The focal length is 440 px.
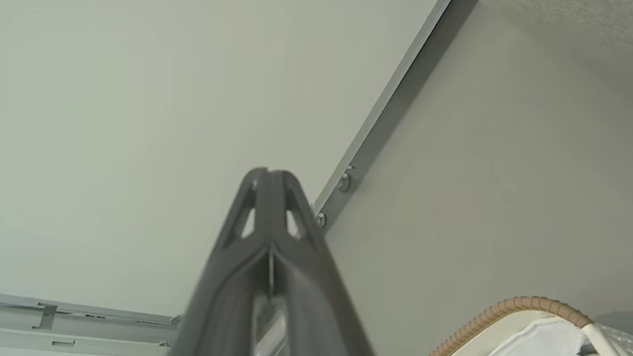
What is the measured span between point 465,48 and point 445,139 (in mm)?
147

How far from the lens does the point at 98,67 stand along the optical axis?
56.5cm

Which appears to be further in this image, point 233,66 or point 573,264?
point 233,66

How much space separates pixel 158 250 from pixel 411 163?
0.477m

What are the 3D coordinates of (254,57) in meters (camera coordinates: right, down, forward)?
(-0.091, -0.177, 0.626)

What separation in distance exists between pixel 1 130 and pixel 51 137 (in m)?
0.069

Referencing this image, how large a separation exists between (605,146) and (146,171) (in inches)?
23.98

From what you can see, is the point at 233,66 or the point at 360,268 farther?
the point at 360,268

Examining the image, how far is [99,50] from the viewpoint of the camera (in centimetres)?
55.2

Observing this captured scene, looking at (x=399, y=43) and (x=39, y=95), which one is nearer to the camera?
(x=39, y=95)

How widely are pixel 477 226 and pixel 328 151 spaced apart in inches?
10.47

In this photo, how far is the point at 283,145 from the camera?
73.2cm

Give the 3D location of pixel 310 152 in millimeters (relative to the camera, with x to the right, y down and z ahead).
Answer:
(-11, -44, 756)

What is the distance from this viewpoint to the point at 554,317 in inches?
14.89

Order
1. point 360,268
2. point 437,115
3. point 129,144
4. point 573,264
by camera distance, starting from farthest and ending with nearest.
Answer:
1. point 360,268
2. point 437,115
3. point 129,144
4. point 573,264

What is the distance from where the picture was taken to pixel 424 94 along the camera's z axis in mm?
759

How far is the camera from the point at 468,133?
65.9 cm

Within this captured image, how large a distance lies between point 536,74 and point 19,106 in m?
0.700

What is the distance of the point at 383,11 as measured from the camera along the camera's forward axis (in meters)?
0.644

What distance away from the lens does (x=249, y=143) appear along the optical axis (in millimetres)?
710

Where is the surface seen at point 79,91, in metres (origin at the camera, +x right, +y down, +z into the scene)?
(-0.337, -0.122, 0.576)

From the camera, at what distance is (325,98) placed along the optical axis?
70.0cm

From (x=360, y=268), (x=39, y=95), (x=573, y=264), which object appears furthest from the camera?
(x=360, y=268)
